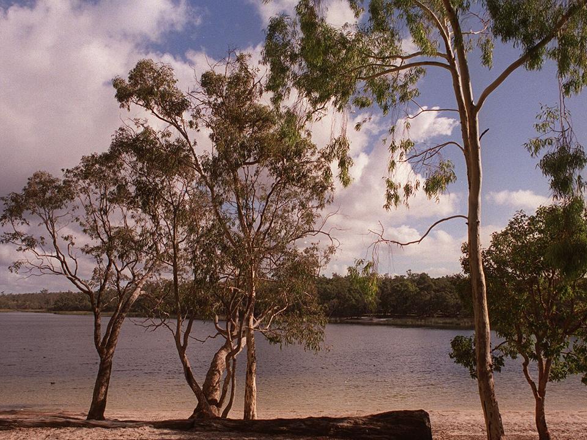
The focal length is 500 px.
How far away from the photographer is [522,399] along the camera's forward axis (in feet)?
62.4

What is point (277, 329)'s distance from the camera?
11703mm

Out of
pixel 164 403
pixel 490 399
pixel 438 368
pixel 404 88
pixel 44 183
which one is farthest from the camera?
pixel 438 368

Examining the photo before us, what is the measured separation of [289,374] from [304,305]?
51.6 feet

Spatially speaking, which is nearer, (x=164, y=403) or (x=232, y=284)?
(x=232, y=284)

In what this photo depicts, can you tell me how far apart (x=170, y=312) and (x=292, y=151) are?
5.41m

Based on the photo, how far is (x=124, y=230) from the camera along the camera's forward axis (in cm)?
1316

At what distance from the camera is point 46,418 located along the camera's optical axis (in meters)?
9.36

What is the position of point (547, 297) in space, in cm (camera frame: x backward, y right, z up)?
(-956, 489, -149)

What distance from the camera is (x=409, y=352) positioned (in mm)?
36909

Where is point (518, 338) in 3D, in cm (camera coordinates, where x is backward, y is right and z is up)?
(-958, 434, -228)

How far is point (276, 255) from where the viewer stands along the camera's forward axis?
1134 cm

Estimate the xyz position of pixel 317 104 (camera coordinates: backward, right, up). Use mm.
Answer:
(-9273, 437, 2154)

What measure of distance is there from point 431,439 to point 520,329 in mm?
3051

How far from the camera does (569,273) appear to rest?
7.14 metres

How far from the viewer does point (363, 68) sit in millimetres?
8774

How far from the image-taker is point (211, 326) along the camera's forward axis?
66248 millimetres

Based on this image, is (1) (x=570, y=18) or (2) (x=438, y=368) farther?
(2) (x=438, y=368)

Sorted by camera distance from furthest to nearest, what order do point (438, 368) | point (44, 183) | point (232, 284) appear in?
point (438, 368) > point (44, 183) > point (232, 284)

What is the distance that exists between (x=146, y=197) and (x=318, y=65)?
5.50m

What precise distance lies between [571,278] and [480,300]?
1.42m

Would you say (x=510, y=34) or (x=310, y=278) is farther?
(x=310, y=278)

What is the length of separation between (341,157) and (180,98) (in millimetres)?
4290
